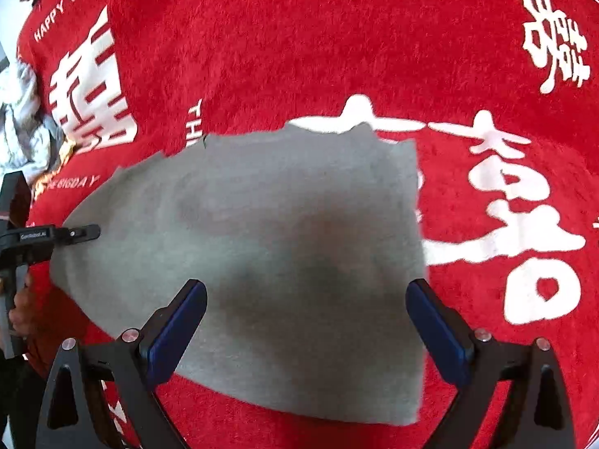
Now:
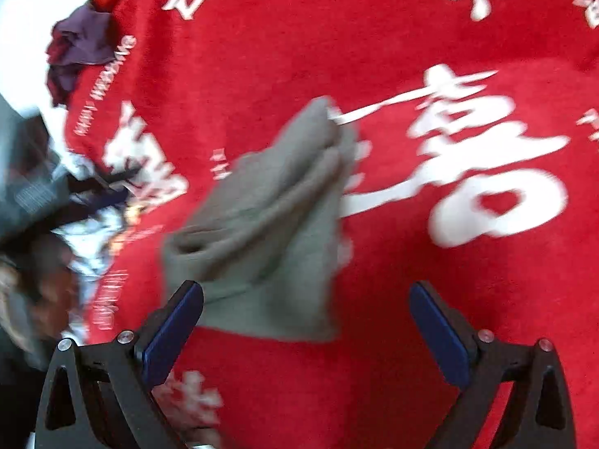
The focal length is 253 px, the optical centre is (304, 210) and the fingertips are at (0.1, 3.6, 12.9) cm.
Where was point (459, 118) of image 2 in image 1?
[511, 184]
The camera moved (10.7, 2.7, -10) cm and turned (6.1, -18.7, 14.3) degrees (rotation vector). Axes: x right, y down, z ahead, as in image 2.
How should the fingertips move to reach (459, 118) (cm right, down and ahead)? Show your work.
In image 1: (511, 184)
Lens distortion: too large to triangulate
Estimated depth ≈ 23.4 cm
Right of the camera ≈ 17.6 cm
Down from the camera ≈ -10.4 cm
From the fingertips = (right, down, depth) - fingertips = (17.6, -10.4, 23.4) - (0.1, 3.6, 12.9) = (17.5, -14.0, 10.5) cm
Would the fingertips close on that exact spot? no
